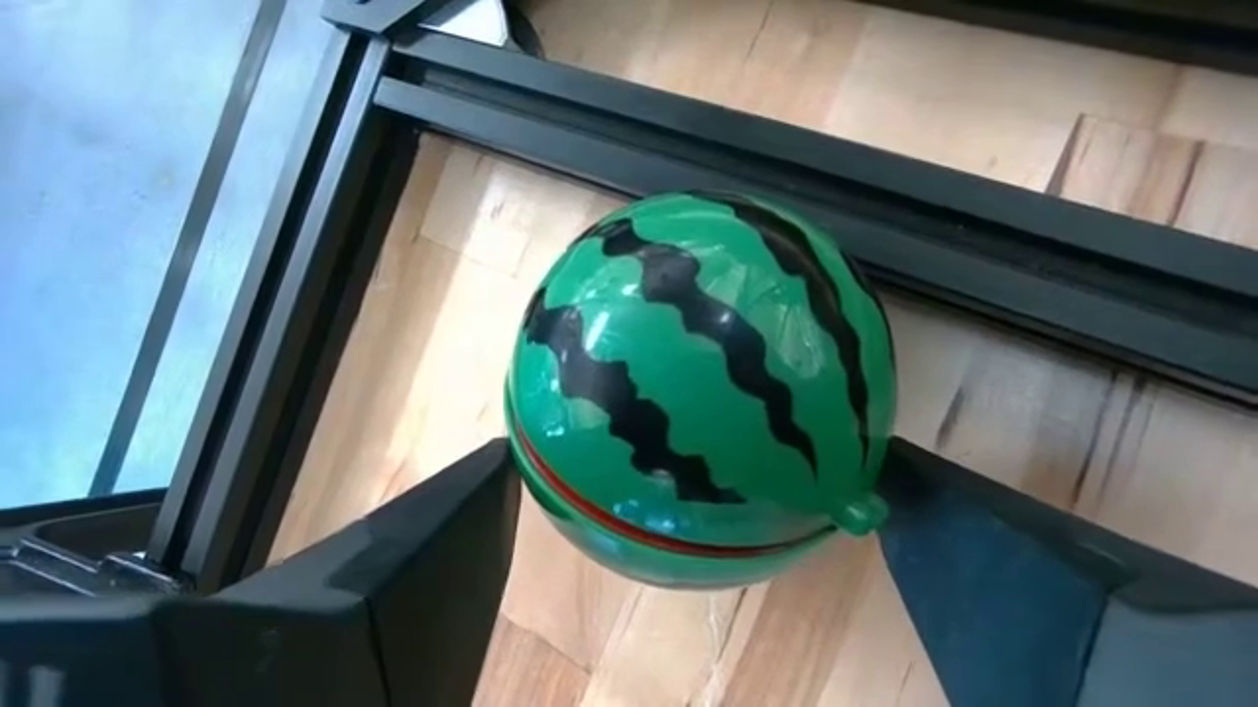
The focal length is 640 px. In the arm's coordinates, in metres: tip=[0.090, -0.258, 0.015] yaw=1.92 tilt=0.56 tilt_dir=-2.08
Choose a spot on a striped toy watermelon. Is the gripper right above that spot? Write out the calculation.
Striped toy watermelon: pixel (686, 374)
Going straight down, the gripper lands at: (700, 462)
Error right in the image: about 0.007 m, ignoring height (the point only appears left of the landing spot because of the viewpoint)
Error up in the image: about 0.014 m
Image right, in the arm's axes = (cos(yaw), sin(yaw)) = (cos(1.92), sin(1.92)) = (-0.342, 0.940)
Image up, in the arm's axes = (-sin(yaw), cos(yaw)) = (-0.940, -0.342)
Move = error right * image right + error up * image up = 0.007 * (-0.342, 0.940) + 0.014 * (-0.940, -0.342) = (-0.016, 0.002) m
Target = tip + move = (0.090, -0.258) + (-0.016, 0.002) = (0.074, -0.256) m
Length of the move = sqrt((-0.016)^2 + 0.002^2) = 0.016 m
Lined up (within 0.02 m)? 0.016 < 0.02, so yes
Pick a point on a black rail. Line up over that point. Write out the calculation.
Black rail: pixel (789, 167)
Going straight down, the gripper lands at: (700, 462)
Error right in the image: about 0.013 m
Error up in the image: about 0.054 m
Image right, in the arm's axes = (cos(yaw), sin(yaw)) = (cos(1.92), sin(1.92)) = (-0.342, 0.940)
Image up, in the arm's axes = (-sin(yaw), cos(yaw)) = (-0.940, -0.342)
Move = error right * image right + error up * image up = 0.013 * (-0.342, 0.940) + 0.054 * (-0.940, -0.342) = (-0.055, -0.006) m
Target = tip + move = (0.090, -0.258) + (-0.055, -0.006) = (0.035, -0.264) m
Length of the move = sqrt((-0.055)^2 + (-0.006)^2) = 0.055 m
Lined up already (within 0.02 m)? 0.055 >= 0.02, so no
